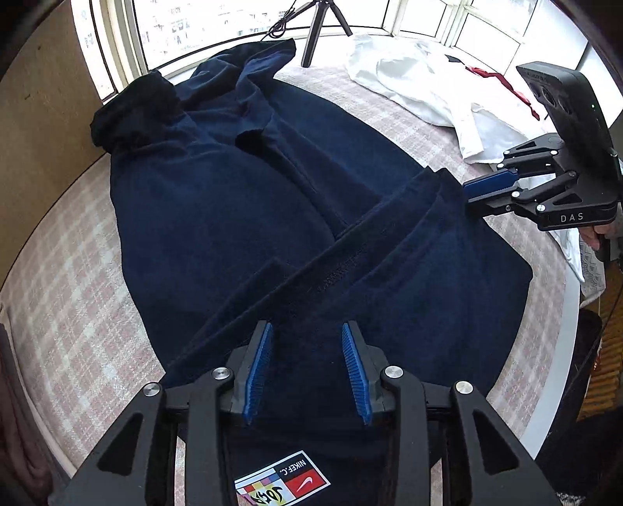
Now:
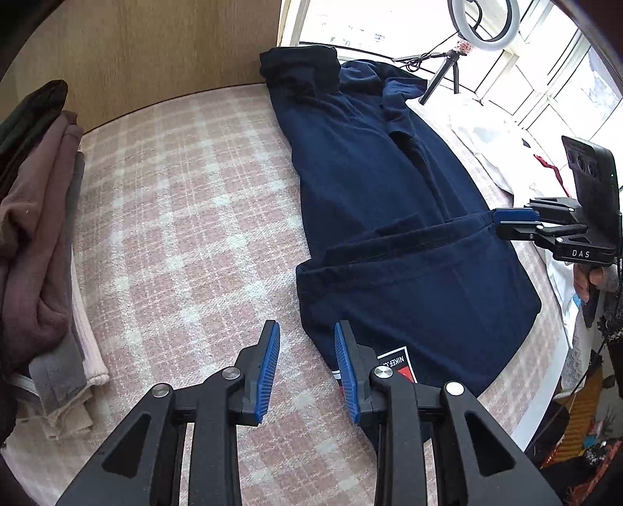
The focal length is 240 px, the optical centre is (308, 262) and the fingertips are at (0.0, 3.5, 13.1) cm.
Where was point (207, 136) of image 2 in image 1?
[68, 253]
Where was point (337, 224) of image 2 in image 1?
[173, 320]
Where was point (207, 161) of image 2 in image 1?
[72, 287]
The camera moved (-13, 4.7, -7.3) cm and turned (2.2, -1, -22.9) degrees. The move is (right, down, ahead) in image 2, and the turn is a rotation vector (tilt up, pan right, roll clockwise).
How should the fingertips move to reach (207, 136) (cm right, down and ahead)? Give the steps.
Same point in image 1: (68, 253)
Lens distortion: too large to triangulate
Estimated depth ~ 25.4 cm
Right of the camera ~ -12.9 cm
Down from the camera ~ -16.0 cm
From the fingertips = (right, down, depth) - fingertips = (-12.9, -16.0, 25.4) - (0.0, 3.5, 13.1) = (-12.9, -19.5, 12.3) cm
Would closing now pinch that exact spot? no
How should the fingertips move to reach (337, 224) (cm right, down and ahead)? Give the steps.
Same point in image 1: (173, 320)
Lens distortion: too large to triangulate
Estimated depth ~ 21.8 cm
Right of the camera = (x - centre x) * depth / focal length = (337 - 308) * 21.8 / 240 = 2.6 cm
Down from the camera = (y - centre y) * depth / focal length = (224 - 262) * 21.8 / 240 = -3.5 cm
From the fingertips = (right, down, depth) - fingertips = (2.6, -3.5, 21.8) - (0.0, 3.5, 13.1) = (2.6, -7.0, 8.7) cm
Would closing now pinch that exact spot? no
